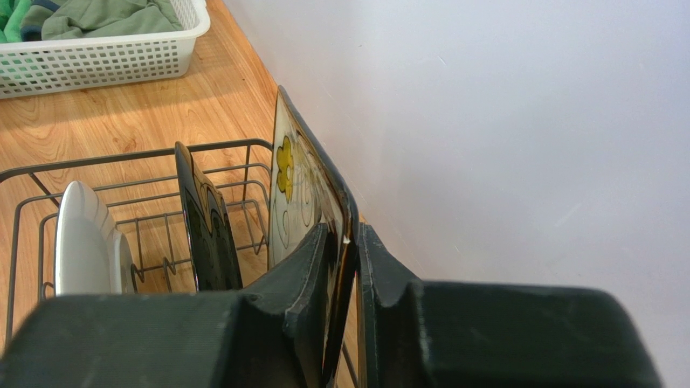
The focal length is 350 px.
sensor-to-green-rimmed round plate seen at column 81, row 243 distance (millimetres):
213
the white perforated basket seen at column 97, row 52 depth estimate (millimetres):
421
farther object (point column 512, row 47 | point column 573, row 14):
point column 512, row 47
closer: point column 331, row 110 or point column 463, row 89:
point column 463, row 89
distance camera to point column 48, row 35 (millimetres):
436
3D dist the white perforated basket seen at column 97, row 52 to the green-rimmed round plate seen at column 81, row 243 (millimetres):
322
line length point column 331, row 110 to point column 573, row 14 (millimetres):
302
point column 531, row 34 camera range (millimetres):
227
